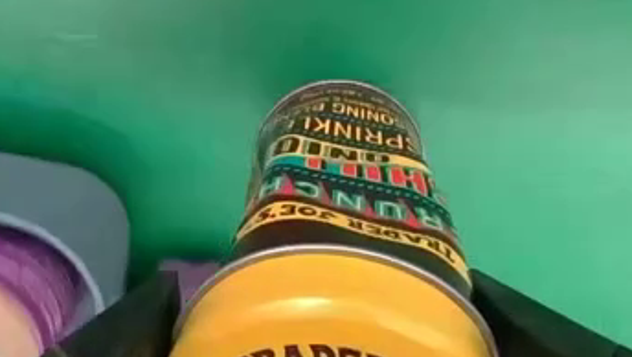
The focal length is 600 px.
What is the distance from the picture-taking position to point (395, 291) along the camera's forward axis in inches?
3.04

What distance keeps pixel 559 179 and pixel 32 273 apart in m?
0.173

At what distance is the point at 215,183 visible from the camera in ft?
0.718

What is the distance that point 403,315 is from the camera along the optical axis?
0.246 ft

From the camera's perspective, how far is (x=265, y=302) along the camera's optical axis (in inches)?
2.95

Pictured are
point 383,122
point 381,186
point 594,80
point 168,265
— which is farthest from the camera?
point 168,265

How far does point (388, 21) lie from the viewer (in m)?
0.193

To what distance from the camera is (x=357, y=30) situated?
0.194 meters

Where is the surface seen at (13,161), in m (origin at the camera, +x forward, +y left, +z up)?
(0.198, 0.104, 0.006)

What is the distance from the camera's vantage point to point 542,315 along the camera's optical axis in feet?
0.300

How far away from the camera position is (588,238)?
0.221 metres

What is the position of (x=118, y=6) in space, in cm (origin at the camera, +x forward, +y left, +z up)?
(19.4, 6.5, 5.6)

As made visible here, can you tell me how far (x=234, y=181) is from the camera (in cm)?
21.8

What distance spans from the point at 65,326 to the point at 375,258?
11.7 cm

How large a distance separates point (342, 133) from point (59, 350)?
7.7 cm

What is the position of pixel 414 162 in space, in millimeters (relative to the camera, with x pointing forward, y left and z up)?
(127, -20, 3)

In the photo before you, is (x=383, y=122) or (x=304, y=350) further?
(x=383, y=122)

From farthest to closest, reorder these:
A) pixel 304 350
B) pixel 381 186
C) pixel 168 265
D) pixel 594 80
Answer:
pixel 168 265 > pixel 594 80 > pixel 381 186 > pixel 304 350

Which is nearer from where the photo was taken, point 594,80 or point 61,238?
point 61,238

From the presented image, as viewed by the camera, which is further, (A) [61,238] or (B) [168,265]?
(B) [168,265]

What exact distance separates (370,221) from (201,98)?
12.7 centimetres

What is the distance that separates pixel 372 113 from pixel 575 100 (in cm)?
8.8

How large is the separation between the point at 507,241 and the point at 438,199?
0.119 metres
